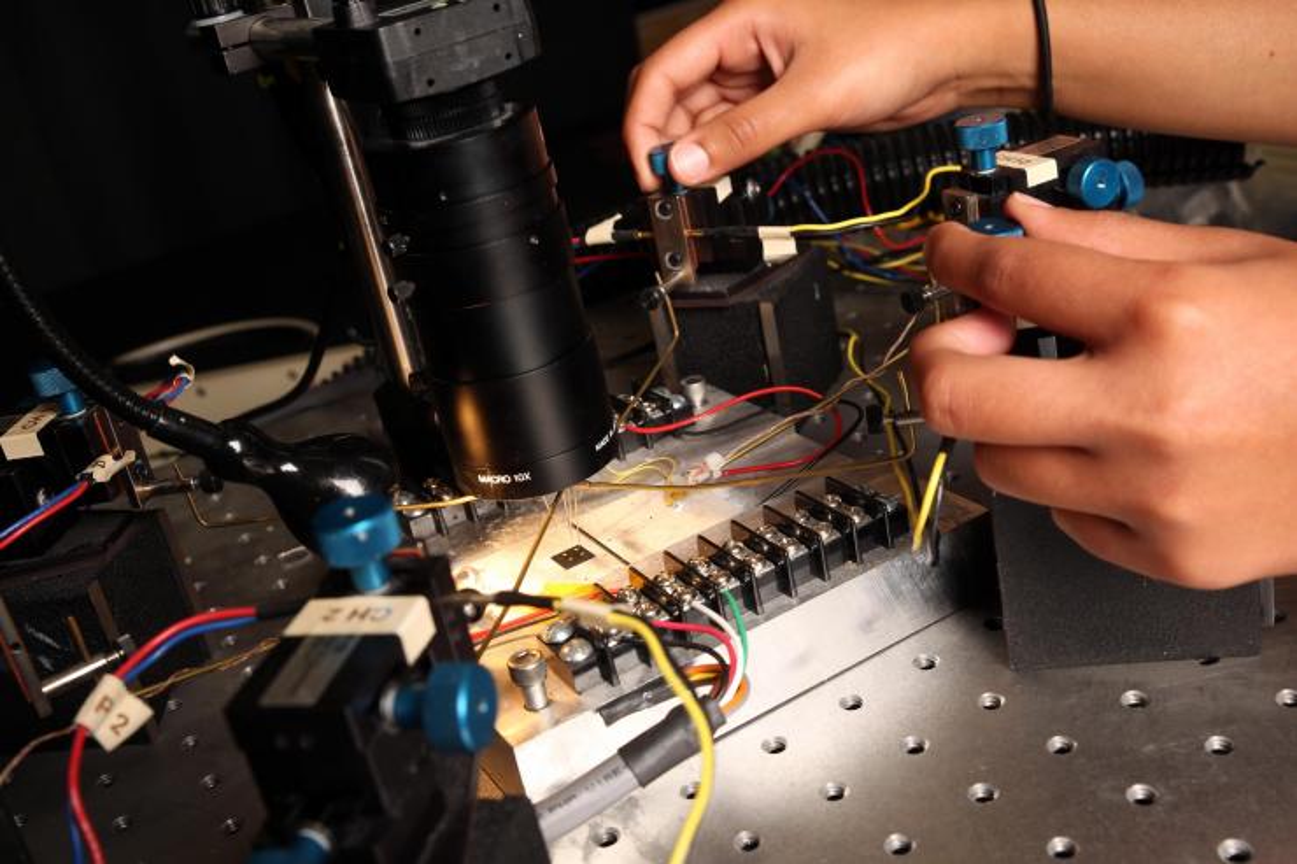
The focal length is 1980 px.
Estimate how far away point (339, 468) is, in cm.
63.0
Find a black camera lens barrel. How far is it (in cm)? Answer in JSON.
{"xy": [493, 295], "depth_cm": 61.9}
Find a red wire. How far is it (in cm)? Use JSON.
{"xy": [722, 407], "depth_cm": 74.6}
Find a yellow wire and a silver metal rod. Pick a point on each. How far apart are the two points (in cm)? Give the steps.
Yellow wire: pixel (744, 481), depth ≈ 68.3 cm
Silver metal rod: pixel (368, 237), depth ≈ 69.3 cm
Offset across the image ≈ 15.6 cm
Depth offset = 69.3 − 68.3 = 1.0 cm
Straight-line distance = √(offset across the image² + depth offset²) = √(15.6² + 1.0²) = 15.6 cm
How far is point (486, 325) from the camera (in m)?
0.621
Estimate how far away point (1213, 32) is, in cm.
79.1
